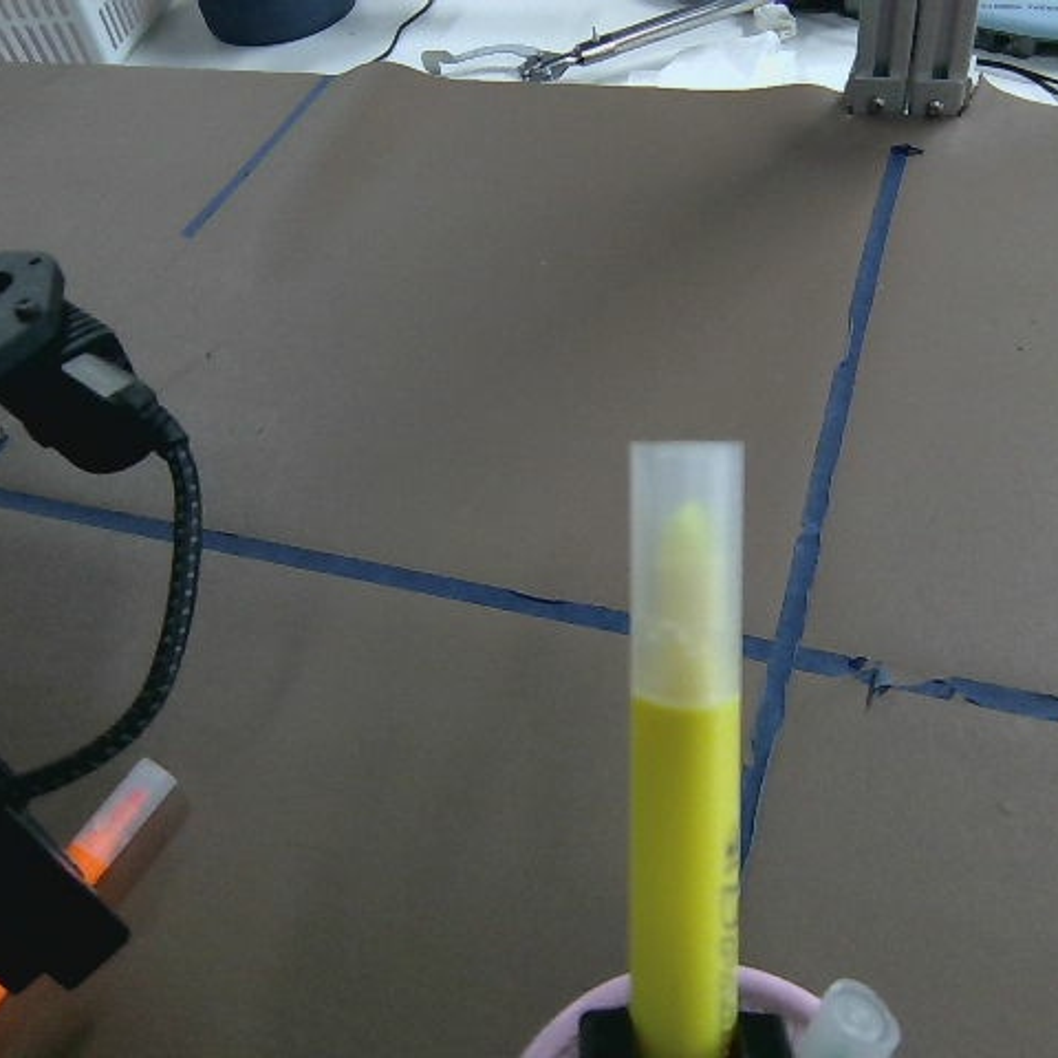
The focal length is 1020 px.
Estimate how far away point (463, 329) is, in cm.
52.3
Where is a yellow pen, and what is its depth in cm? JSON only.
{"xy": [686, 483], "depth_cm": 12.0}
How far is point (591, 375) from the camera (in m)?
0.488
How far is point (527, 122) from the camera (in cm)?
64.8
